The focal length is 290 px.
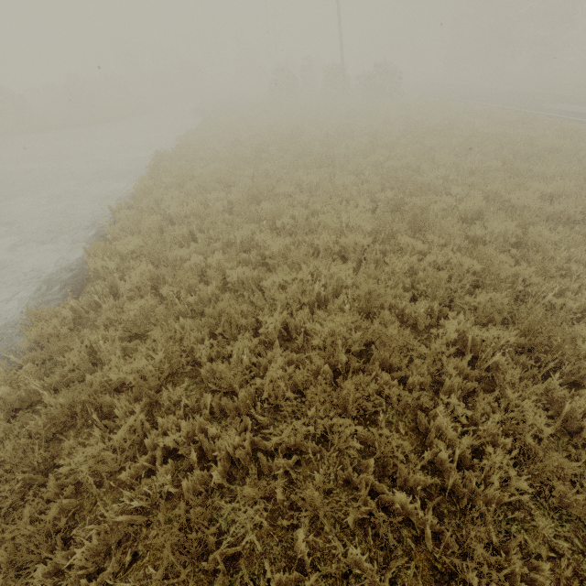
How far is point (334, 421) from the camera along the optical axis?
3.06 metres

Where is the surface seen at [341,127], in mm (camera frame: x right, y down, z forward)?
(2289, -7870, 13953)

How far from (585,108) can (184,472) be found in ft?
81.4

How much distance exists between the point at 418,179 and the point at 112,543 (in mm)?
10084

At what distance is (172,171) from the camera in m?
10.4

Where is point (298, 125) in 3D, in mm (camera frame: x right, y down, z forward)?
(266, -8831, 15484)

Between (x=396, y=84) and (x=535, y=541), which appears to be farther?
(x=396, y=84)

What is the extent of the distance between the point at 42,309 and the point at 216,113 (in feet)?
74.9

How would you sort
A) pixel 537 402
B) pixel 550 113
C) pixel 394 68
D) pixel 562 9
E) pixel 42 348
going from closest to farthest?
pixel 537 402
pixel 42 348
pixel 550 113
pixel 394 68
pixel 562 9

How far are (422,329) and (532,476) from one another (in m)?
2.10

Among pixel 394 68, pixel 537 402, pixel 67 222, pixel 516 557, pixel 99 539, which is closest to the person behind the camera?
pixel 516 557

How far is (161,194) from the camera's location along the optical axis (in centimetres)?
915

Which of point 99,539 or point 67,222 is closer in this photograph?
point 99,539

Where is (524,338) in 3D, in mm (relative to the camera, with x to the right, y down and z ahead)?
(3065, 601, 3885)

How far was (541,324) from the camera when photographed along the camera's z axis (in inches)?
152

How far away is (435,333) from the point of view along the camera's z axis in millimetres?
4207

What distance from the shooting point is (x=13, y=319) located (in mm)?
5422

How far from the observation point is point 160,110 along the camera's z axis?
28688 mm

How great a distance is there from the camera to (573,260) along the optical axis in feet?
16.9

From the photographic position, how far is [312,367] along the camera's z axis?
155 inches

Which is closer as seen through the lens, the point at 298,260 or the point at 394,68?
the point at 298,260
